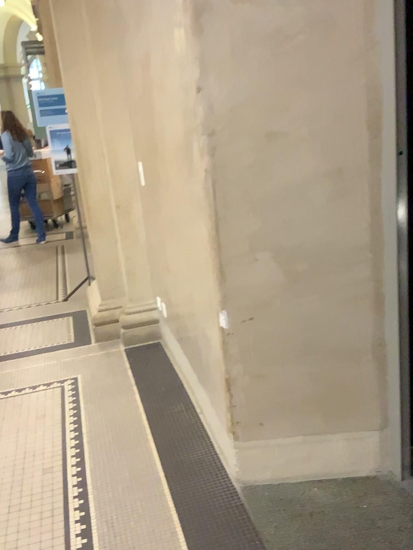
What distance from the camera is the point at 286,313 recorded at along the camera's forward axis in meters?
2.11

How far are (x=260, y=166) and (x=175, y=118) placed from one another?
47 centimetres

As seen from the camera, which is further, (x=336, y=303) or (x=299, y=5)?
(x=336, y=303)

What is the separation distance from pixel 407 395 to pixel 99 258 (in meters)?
2.45

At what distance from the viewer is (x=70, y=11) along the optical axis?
3.52 metres

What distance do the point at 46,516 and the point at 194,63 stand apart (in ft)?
5.94

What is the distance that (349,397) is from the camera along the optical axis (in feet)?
7.25

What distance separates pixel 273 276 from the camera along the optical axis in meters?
2.07

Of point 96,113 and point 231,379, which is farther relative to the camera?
point 96,113

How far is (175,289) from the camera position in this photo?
2.90m

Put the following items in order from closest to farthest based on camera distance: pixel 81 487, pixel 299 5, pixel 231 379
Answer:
1. pixel 299 5
2. pixel 231 379
3. pixel 81 487

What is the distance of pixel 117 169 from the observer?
3683 millimetres

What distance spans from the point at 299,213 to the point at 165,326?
68.0 inches

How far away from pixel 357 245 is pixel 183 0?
3.40 feet

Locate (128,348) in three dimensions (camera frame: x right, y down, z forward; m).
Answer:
(-0.53, 0.50, 3.85)

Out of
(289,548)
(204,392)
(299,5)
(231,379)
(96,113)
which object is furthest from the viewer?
(96,113)

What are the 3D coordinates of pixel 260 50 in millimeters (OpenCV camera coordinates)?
(179, -748, 1856)

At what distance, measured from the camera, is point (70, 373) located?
3546 millimetres

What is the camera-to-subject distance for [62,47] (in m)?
3.59

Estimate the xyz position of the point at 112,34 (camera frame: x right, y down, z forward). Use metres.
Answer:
(-0.58, -1.48, 3.45)

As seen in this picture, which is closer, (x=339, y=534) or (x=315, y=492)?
(x=339, y=534)

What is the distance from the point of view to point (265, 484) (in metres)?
2.29

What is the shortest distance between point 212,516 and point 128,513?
335mm
